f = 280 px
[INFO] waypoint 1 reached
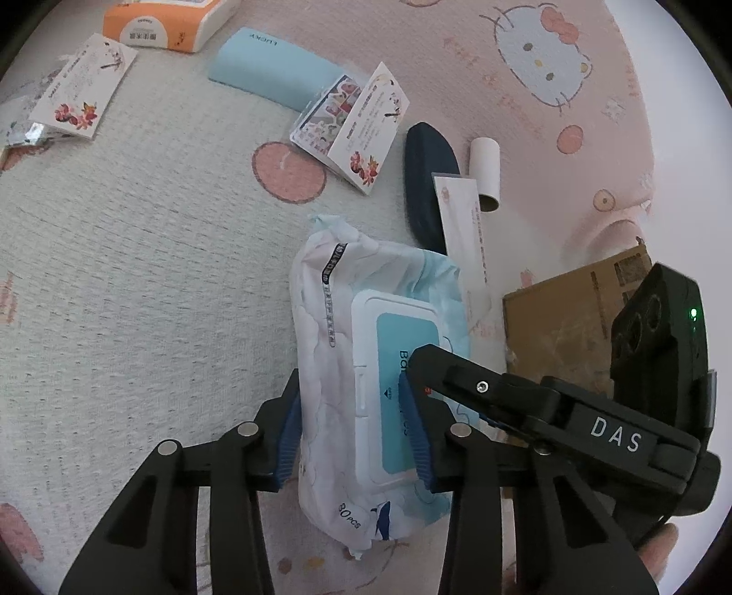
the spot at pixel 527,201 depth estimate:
0.426 m
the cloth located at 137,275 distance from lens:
0.101 m
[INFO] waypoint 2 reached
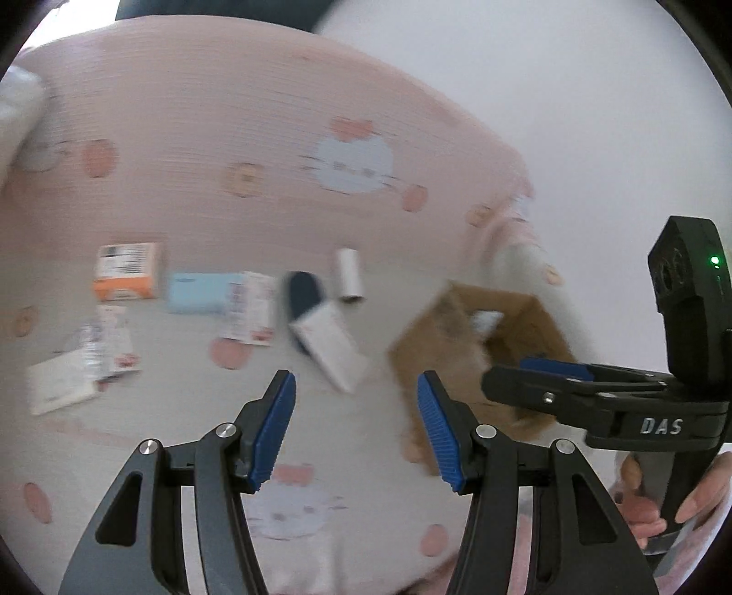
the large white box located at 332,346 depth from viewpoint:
0.441 m
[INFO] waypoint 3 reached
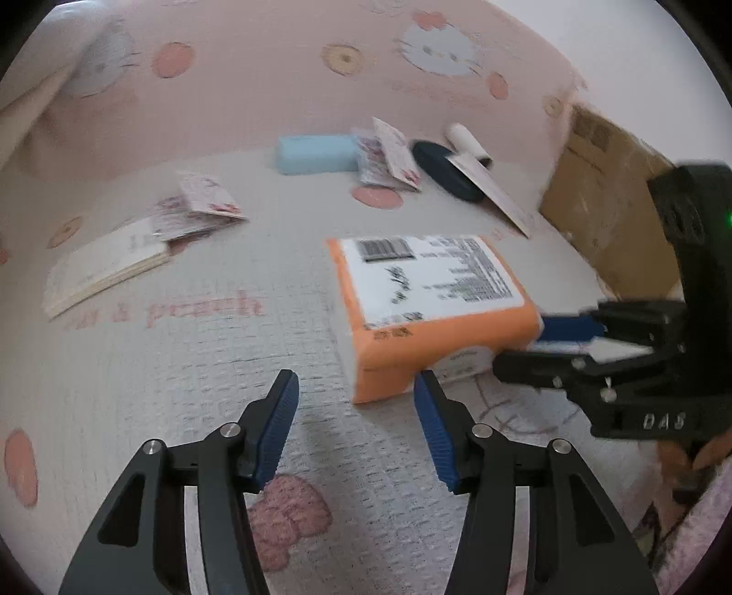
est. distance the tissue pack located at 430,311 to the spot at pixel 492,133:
0.575 m
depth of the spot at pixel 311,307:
0.176 m
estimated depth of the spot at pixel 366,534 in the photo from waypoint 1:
0.085 m
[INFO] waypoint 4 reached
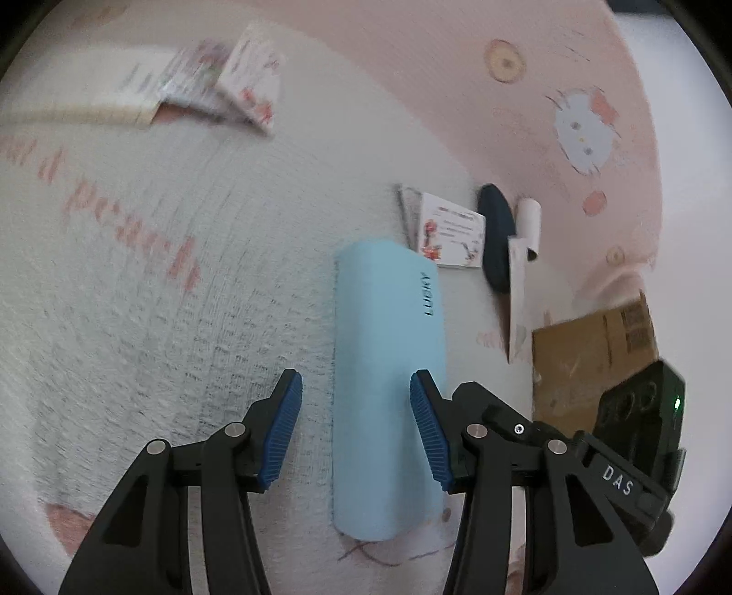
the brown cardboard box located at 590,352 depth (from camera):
0.276 m
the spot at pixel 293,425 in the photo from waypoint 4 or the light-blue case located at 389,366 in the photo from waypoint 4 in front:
the spot at pixel 293,425 in the photo from waypoint 4
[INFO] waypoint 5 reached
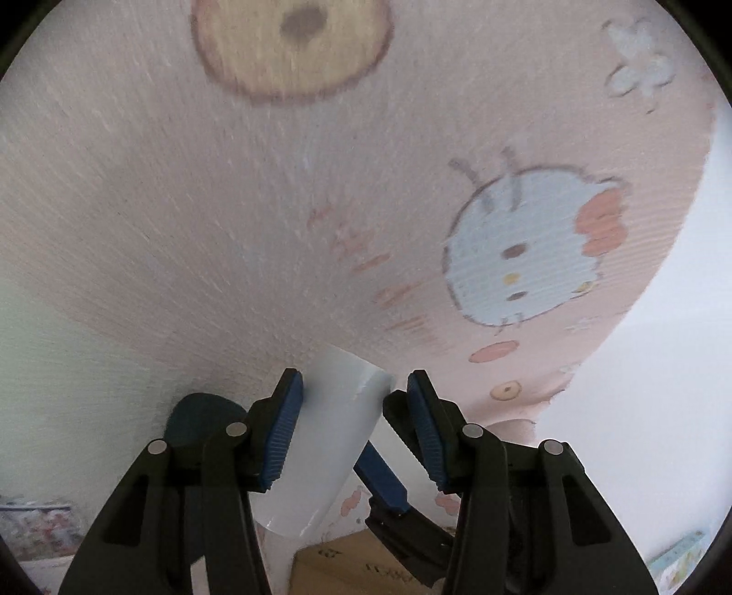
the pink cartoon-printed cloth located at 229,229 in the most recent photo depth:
0.108 m
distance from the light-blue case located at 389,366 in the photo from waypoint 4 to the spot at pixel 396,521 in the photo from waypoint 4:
0.080 m
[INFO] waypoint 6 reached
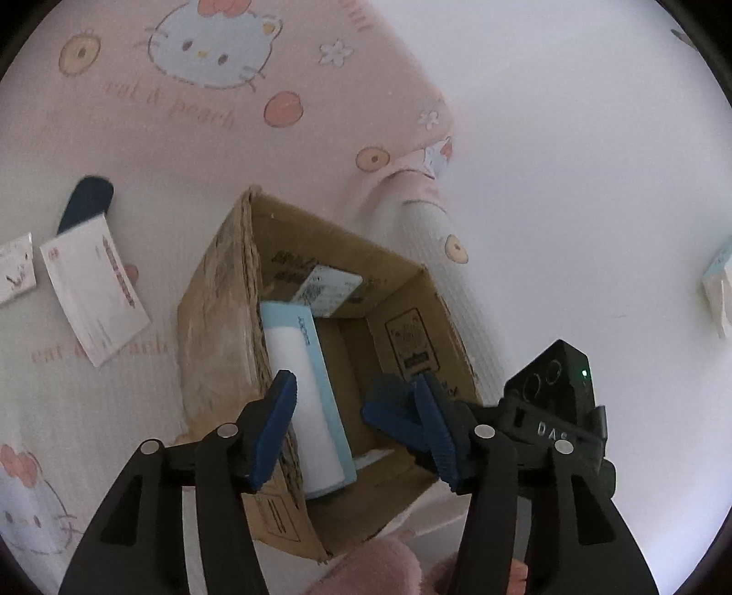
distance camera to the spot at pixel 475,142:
0.529 m
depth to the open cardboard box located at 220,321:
0.169 m
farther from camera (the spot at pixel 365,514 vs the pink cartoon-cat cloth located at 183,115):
the pink cartoon-cat cloth located at 183,115
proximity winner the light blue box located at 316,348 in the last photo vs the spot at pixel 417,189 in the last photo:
the light blue box located at 316,348 in the last photo
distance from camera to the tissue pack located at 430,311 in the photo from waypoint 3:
0.124 m
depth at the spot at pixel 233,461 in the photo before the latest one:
0.061 m
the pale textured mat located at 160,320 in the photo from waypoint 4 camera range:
0.092 m
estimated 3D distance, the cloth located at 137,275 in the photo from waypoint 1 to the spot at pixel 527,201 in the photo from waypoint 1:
0.554 m
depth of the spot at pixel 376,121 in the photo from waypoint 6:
0.449 m
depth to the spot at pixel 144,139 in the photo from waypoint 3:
0.274 m
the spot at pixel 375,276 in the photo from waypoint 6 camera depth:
0.361 m
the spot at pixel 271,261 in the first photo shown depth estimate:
0.148 m
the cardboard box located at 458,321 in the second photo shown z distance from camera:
0.354 m
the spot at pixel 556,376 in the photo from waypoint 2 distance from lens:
0.099 m
